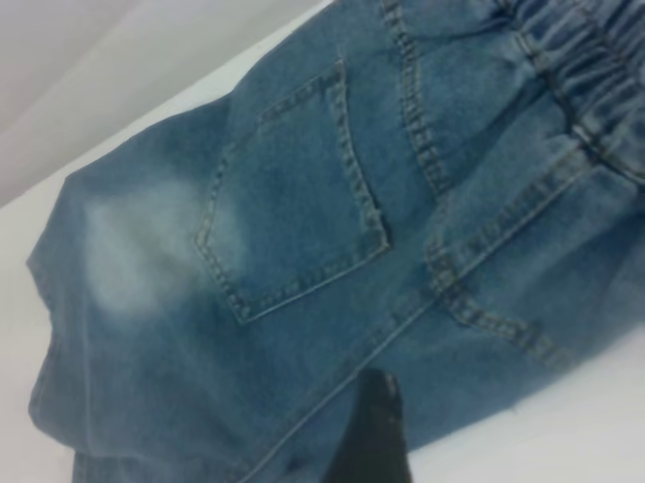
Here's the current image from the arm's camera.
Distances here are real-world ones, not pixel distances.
[INFO] pixel x=276, y=379 distance from pixel x=506, y=99: 189 mm
[INFO] point-to-point distance pixel x=537, y=54–pixel x=370, y=154: 92 mm
[INFO] depth offset pixel x=370, y=154 relative to pixel x=506, y=99: 47 mm
[INFO] pixel x=341, y=387 observed depth: 307 mm
[INFO] closer: pixel x=276, y=379 or pixel x=537, y=54: pixel x=537, y=54
[INFO] nearest to cam (pixel x=477, y=401|pixel x=90, y=163): pixel x=477, y=401
